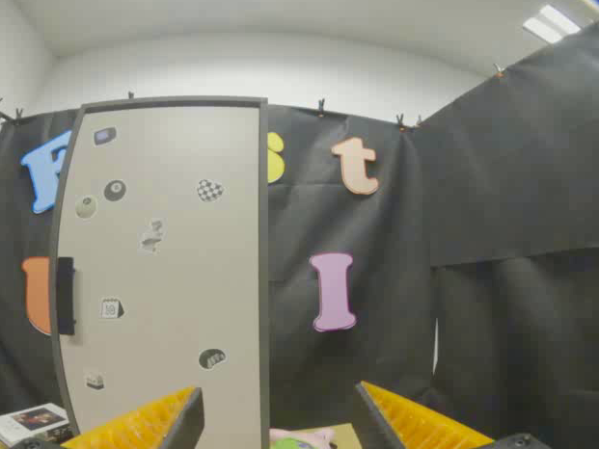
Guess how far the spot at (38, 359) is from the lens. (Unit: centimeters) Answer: Around 76.5 centimeters
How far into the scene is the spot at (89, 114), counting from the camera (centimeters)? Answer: Around 45.6 centimeters
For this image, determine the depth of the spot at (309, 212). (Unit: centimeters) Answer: Around 117.1 centimeters
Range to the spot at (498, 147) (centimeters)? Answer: Around 71.1 centimeters
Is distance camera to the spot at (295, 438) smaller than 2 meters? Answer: Yes
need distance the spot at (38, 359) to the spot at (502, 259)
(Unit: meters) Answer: Around 1.648 meters
